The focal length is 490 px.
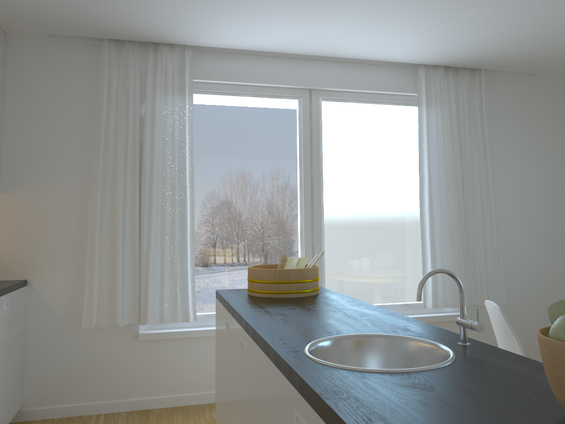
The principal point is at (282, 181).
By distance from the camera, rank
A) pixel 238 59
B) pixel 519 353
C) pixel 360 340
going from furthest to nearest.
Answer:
1. pixel 238 59
2. pixel 519 353
3. pixel 360 340

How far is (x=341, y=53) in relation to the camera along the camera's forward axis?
3.99 meters

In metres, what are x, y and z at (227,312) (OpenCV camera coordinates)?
(-0.26, 0.61, 2.28)

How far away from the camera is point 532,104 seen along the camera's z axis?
463 centimetres

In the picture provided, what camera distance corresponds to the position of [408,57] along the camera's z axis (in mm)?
4094

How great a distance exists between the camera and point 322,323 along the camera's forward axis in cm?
172

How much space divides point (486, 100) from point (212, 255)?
280 cm

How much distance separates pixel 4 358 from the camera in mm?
2935

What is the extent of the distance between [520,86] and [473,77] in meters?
0.53

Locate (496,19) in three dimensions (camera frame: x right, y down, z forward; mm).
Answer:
(1472, -1113, 3354)

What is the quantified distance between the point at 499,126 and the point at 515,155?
31 cm

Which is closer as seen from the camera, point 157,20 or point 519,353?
point 519,353

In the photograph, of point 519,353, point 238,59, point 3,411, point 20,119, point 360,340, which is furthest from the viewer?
point 238,59

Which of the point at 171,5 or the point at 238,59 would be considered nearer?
the point at 171,5

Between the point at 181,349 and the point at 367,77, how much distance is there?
2.68 meters

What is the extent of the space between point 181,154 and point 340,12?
156 centimetres

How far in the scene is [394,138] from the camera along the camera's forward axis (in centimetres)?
434

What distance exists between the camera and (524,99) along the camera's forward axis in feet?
15.1

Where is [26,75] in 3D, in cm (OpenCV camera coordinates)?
(-186, -76, 355)

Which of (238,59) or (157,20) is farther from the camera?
(238,59)

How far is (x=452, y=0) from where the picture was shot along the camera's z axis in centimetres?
307

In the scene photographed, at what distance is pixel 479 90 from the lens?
4.43 metres

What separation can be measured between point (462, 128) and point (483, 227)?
2.90ft
